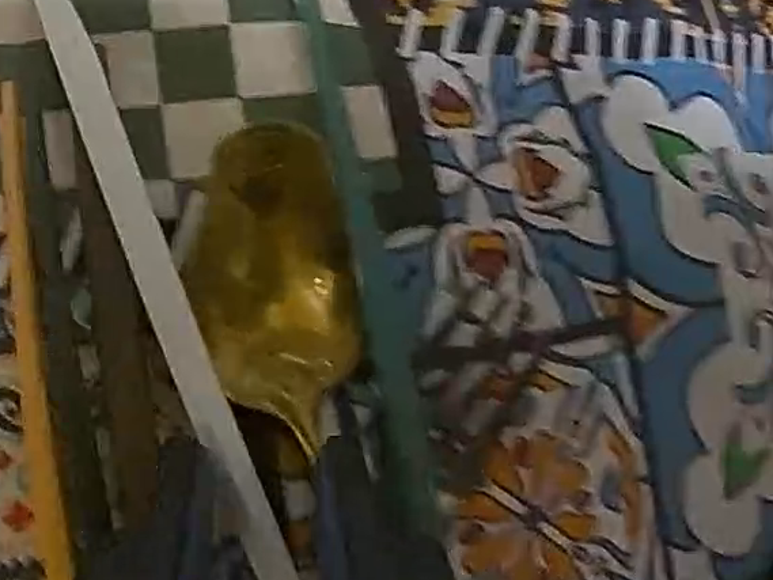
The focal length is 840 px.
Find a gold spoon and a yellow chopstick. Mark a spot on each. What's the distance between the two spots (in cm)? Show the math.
Gold spoon: at (268, 277), depth ≈ 13.5 cm
Yellow chopstick: at (49, 522), depth ≈ 12.1 cm
Gap across the image ≈ 5.1 cm
Depth gap = 13.5 - 12.1 = 1.4 cm
Distance = √(gap across the image² + depth gap²) = √(5.1² + 1.4²) = 5.3 cm
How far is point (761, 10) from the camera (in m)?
0.219
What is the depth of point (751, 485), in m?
0.166
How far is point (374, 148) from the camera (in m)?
0.159
